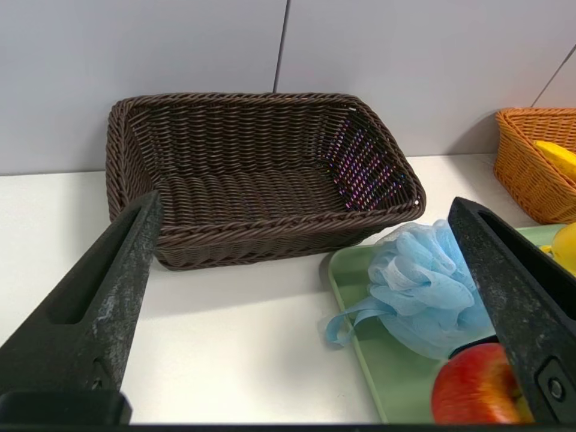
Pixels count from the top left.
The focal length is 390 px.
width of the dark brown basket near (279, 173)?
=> Approximately 0.187 m
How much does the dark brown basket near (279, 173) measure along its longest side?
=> Approximately 0.295 m
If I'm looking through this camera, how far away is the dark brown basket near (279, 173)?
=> Approximately 0.503 m
